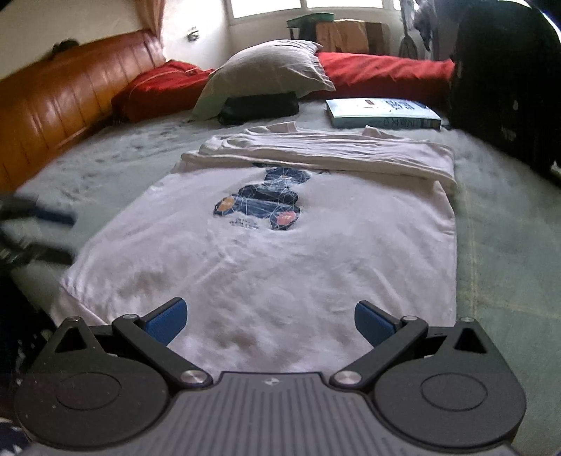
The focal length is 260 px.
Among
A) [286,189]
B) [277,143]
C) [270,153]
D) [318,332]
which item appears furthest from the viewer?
[277,143]

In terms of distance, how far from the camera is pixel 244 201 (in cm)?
31.1

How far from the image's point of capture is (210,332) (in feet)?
0.612

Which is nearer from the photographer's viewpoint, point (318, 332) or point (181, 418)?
point (181, 418)

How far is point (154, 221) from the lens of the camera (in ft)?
1.002

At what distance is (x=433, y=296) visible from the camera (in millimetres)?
174

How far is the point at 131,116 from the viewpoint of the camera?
98.2 centimetres

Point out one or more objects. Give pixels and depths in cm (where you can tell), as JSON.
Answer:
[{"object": "book", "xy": [382, 112], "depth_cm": 49.7}, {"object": "grey-green bedsheet", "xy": [508, 246]}, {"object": "white T-shirt", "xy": [281, 246], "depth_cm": 24.4}]

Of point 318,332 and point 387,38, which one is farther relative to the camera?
point 387,38

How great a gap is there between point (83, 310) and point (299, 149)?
368 millimetres

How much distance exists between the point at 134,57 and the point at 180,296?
5.653 feet

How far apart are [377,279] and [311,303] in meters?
0.057

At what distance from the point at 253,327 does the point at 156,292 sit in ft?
0.333

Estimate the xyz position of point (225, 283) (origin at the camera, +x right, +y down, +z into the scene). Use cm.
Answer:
(-3.9, 3.6, 21.6)

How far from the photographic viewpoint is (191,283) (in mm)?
222

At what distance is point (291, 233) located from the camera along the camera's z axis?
0.843 ft

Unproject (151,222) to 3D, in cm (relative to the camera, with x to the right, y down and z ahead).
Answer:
(-15.1, -2.4, 30.6)

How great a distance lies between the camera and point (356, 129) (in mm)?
477
